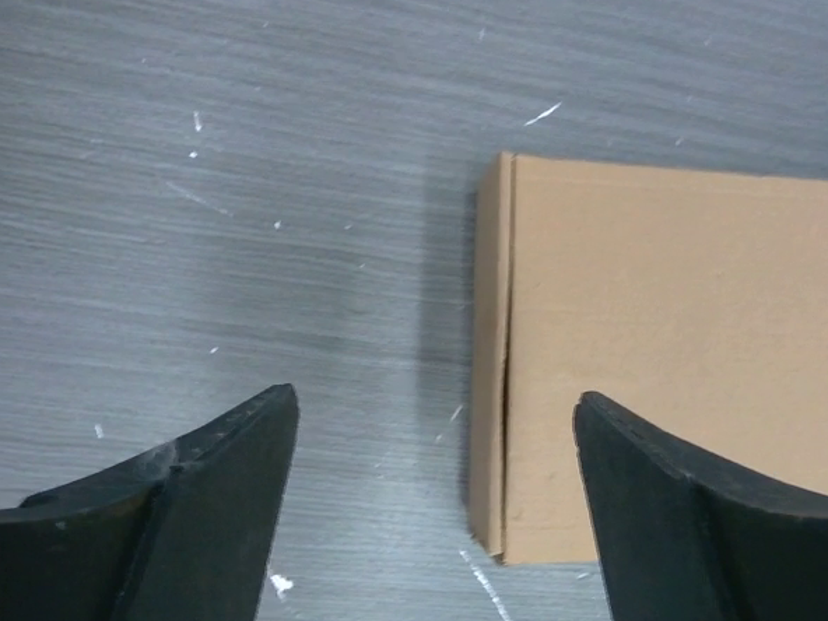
Estimate how far the paper box at (712, 300) sits to the left or right of the gripper tips. Answer in cm. Number only. Positive means right.
12.8
What is the depth gap between the gripper fingertips and the paper box at (712, 300), along the approach direction only? Answer in cm. Number only.
9.0
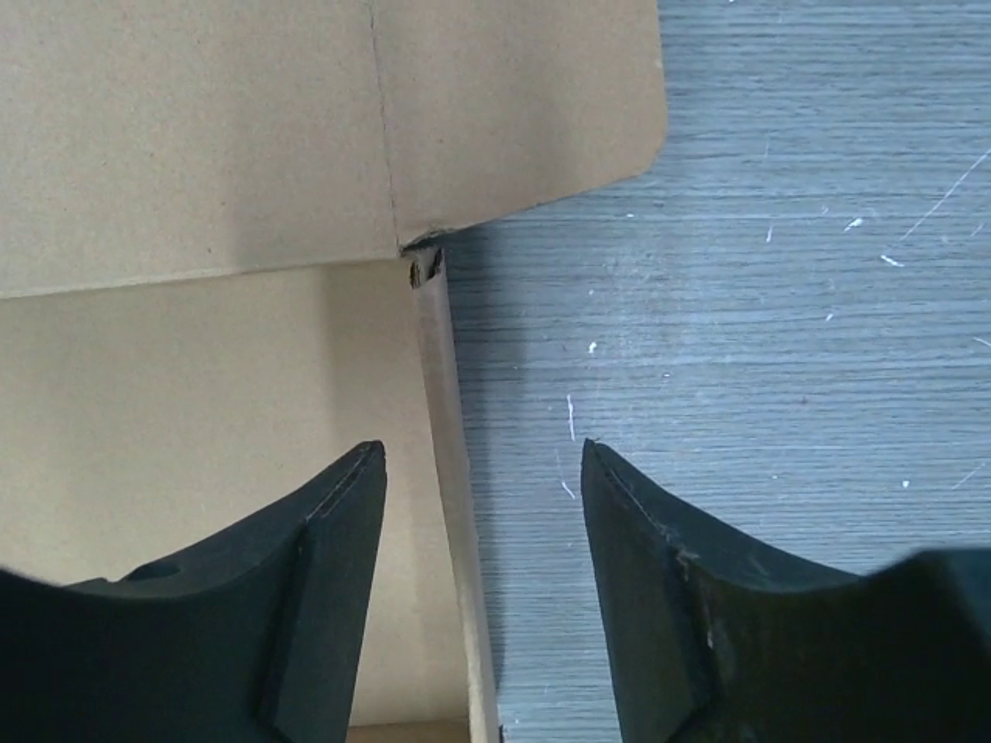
Estimate how far the paper box at (321, 344) sits to the left or right of the gripper tips. Answer in cm. Number only. Positive means right.
-5.0
What is the depth gap between the gripper fingertips and the paper box at (321, 344), along the approach direction only? Answer in cm. Number only.
4.8
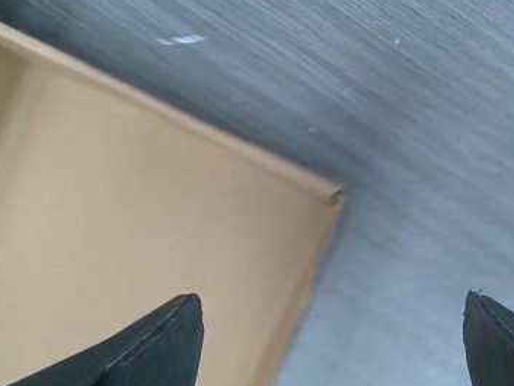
Estimate how far the paper box at (54, 201) sits to the left or right of the gripper tips. Answer in cm. Number only. Count right as positive.
-14.9
What is the depth gap between the gripper fingertips and the paper box at (54, 201), along the approach direction only? Answer in cm. Number only.
12.8
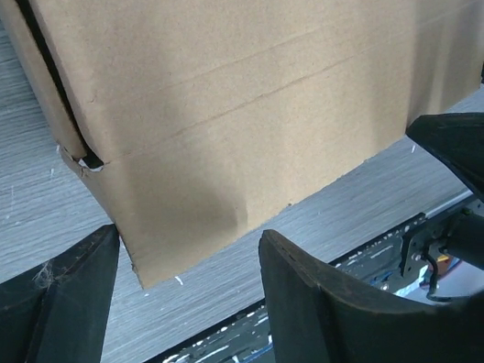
Estimate how far the paper box at (207, 94) sits to the left or right of the gripper tips. Answer in cm. Number only. Positive means right.
0.8
What is the depth gap between the gripper fingertips and the paper box at (207, 94), along the approach direction only? Answer in cm. Number only.
2.6
